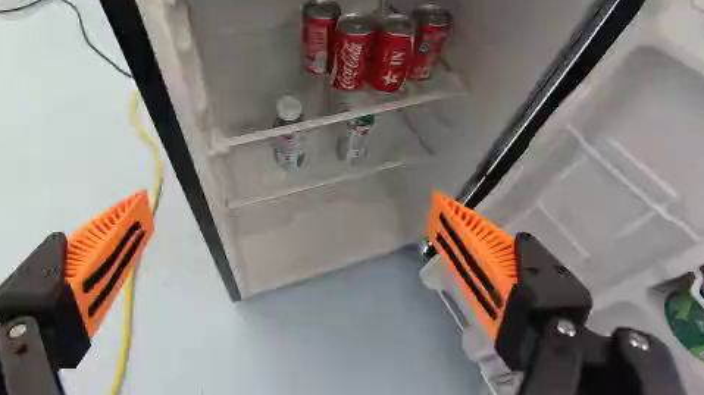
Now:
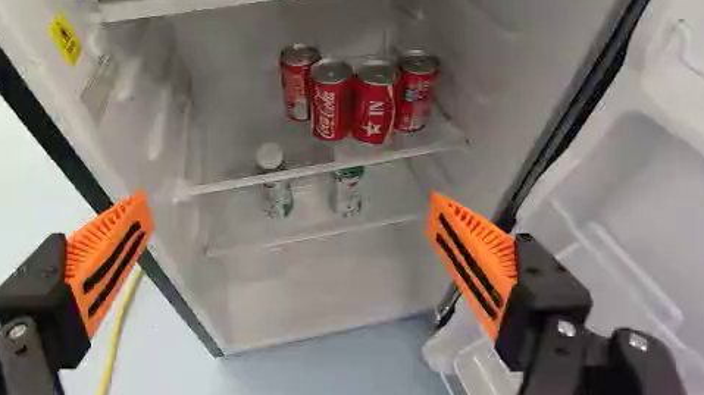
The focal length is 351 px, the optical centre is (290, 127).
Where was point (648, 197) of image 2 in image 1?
[646, 113]
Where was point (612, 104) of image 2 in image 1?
[625, 41]
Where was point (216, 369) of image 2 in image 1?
[235, 312]
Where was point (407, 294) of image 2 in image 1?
[402, 229]
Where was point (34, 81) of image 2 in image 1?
[151, 23]
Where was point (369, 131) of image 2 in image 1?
[388, 80]
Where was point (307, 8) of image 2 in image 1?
out of view
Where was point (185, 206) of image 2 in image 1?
[216, 158]
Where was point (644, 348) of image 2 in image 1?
on the gripper
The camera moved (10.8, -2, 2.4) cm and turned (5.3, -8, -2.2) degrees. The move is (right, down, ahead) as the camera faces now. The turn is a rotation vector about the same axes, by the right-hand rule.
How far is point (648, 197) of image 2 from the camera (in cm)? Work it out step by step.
In image 1: (646, 113)
Lens distortion: too large to triangulate
Depth ≈ 22.4 cm
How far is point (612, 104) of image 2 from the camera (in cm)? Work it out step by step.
In image 1: (625, 41)
Lens distortion: too large to triangulate
Depth ≈ 22.2 cm
